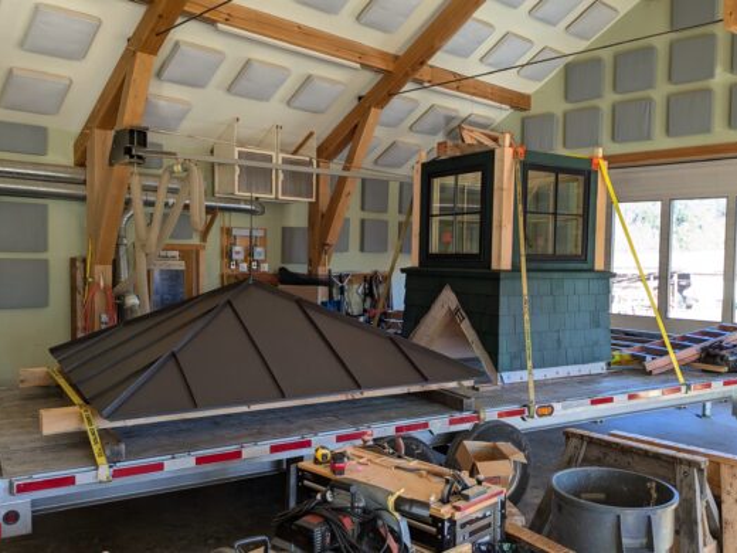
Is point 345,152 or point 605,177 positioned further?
point 345,152

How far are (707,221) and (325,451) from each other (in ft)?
24.5

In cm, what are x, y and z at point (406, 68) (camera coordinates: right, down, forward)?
(49, -269, 821)

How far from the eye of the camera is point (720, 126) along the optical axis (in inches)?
327

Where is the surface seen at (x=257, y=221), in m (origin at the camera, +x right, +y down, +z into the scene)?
(-1.71, -0.84, 9.78)

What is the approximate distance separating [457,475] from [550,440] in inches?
152

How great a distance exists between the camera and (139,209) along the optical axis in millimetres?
5755

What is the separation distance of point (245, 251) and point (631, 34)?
654 centimetres

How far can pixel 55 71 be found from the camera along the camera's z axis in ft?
22.6

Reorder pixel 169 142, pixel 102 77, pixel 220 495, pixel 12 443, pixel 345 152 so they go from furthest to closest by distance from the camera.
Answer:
pixel 345 152, pixel 169 142, pixel 102 77, pixel 220 495, pixel 12 443

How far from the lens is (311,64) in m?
7.98

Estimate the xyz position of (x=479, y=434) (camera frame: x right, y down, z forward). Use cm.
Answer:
(75, 107, 428)

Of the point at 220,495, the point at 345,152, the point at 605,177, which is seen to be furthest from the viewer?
the point at 345,152

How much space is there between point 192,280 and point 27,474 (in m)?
5.85

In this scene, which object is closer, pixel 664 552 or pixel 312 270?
pixel 664 552

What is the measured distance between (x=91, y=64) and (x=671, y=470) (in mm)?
6710

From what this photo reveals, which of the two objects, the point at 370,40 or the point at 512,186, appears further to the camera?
the point at 370,40

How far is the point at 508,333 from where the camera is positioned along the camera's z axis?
533 cm

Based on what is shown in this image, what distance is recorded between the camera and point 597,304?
594 centimetres

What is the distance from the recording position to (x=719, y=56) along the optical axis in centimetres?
830

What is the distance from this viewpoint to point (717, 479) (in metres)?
3.69

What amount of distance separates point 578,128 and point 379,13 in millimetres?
3893

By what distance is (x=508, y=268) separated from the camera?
17.6 feet
